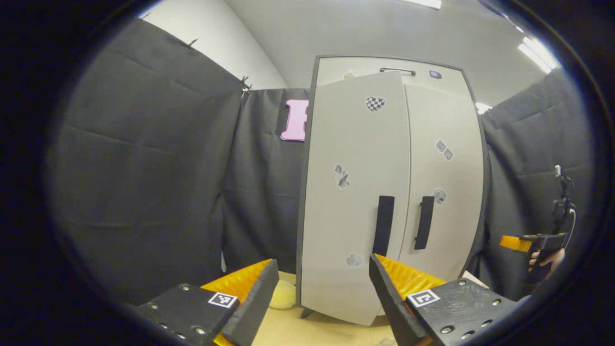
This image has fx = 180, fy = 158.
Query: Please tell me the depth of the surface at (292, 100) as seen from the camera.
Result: Approximately 45.9 in.
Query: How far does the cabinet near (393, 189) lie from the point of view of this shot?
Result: Close to 15.1 in.
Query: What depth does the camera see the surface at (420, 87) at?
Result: 14.9 in or so.
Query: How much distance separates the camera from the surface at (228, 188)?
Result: I'd say 41.3 in.
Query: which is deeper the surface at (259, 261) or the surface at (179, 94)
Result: The more distant is the surface at (259, 261).
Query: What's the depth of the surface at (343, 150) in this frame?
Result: Estimated at 17.8 in.
